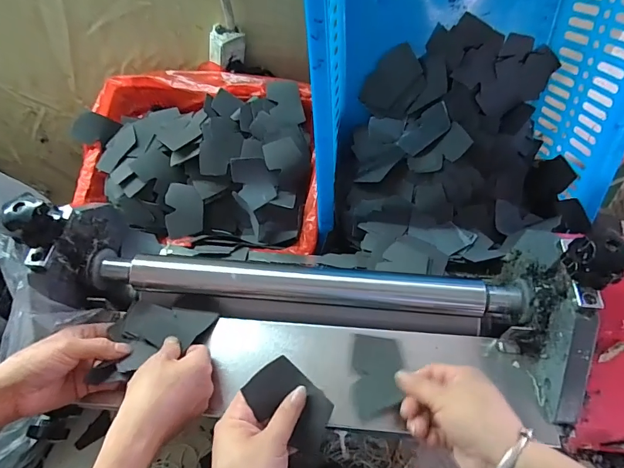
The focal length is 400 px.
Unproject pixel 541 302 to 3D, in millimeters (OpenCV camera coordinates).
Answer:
(225, 67, 387)

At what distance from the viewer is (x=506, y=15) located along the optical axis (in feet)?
1.807

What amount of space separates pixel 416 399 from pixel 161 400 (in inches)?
8.61

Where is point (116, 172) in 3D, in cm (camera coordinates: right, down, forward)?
(-29.2, -9.2, 59.1)

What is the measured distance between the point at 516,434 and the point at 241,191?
1.499ft

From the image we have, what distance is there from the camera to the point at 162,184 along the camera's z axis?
23.25 inches

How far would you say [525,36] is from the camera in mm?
565

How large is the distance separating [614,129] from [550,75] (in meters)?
0.140

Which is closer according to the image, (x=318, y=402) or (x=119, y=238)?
(x=318, y=402)

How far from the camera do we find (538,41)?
0.564 m

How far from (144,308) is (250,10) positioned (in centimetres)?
46.7

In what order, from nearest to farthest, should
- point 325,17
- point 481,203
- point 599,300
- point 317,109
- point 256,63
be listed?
1. point 599,300
2. point 325,17
3. point 317,109
4. point 481,203
5. point 256,63

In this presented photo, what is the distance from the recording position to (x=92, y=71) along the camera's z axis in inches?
27.31

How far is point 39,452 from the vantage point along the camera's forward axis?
1.693 ft

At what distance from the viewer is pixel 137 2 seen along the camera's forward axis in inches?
23.15

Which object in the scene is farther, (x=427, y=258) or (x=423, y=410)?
(x=427, y=258)

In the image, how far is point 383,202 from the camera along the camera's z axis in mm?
593

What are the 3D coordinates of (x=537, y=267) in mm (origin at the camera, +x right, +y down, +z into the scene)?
(236, 35, 414)

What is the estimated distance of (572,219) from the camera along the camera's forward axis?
22.67 inches

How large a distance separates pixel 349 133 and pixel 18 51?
575mm

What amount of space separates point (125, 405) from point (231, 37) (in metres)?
0.524

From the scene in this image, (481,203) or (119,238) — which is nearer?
(119,238)

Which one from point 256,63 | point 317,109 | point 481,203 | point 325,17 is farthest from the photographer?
point 256,63
